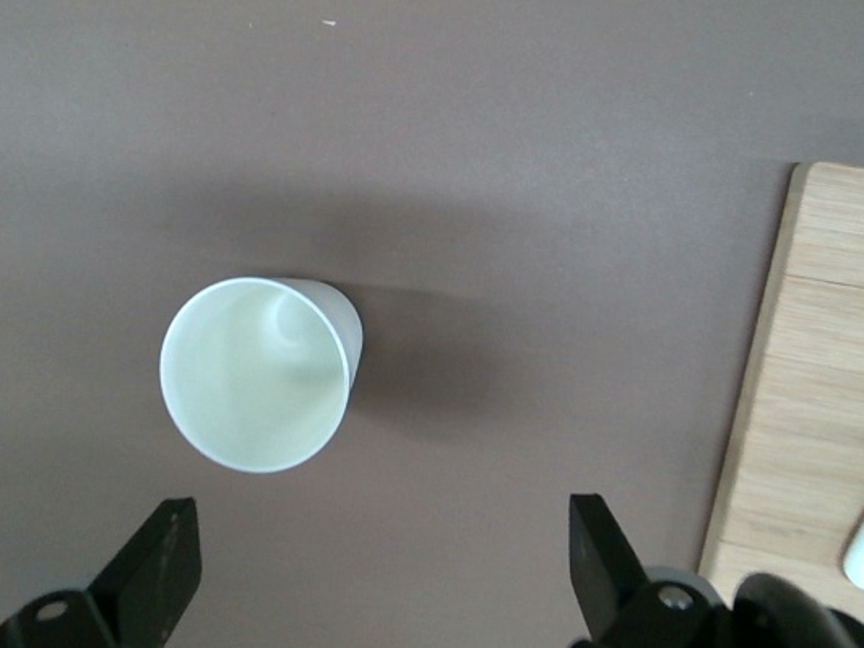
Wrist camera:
**Question:** Which direction in the picture, right or left, would the cup at (260, 353) travel if it were pushed directly away from the gripper?
1) right 2) left
**Answer:** 2

**Question:** Which side of the image has the cutting board at (833, 398) in it, left or right?
1) right 2) left
**Answer:** 1

